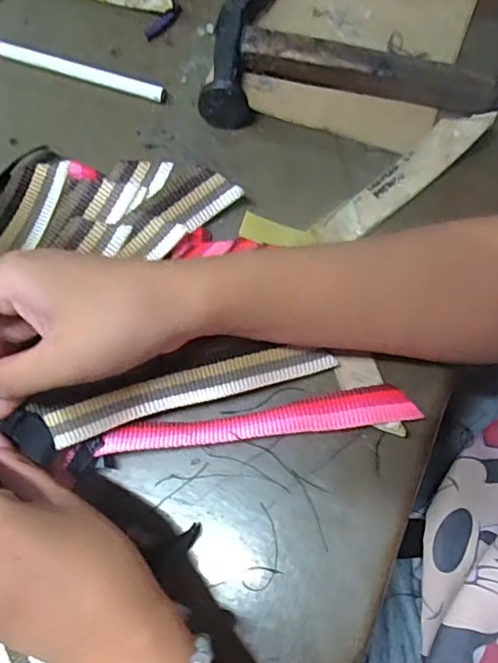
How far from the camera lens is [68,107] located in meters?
0.405

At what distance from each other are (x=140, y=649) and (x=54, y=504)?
0.073 metres

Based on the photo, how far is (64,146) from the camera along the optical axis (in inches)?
15.55

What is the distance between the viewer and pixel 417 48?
0.404 m

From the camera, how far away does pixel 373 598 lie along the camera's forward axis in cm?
27.7

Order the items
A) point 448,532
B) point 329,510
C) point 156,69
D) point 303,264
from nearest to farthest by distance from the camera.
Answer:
point 303,264 < point 329,510 < point 448,532 < point 156,69

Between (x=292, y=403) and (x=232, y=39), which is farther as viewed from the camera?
(x=232, y=39)

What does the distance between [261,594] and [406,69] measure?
1.108 feet

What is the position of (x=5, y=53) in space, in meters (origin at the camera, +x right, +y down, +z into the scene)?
(-0.170, -0.185, 0.418)

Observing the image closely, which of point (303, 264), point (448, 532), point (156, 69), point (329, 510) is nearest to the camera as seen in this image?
point (303, 264)

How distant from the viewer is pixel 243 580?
0.283 m

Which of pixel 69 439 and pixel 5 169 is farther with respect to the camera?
pixel 5 169

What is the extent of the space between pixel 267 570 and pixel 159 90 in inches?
12.70

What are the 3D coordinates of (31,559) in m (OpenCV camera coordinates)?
(-0.085, 0.091, 0.196)

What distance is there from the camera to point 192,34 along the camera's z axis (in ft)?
1.378

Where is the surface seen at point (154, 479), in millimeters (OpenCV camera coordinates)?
(-57, 93, 308)

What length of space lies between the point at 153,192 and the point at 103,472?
176 mm

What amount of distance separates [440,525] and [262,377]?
0.184 m

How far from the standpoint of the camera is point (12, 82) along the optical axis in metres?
0.414

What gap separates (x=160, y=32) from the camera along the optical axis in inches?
16.58

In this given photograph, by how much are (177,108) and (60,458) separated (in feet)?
0.826

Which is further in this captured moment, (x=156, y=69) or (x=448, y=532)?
(x=156, y=69)

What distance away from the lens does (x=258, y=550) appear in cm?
28.9
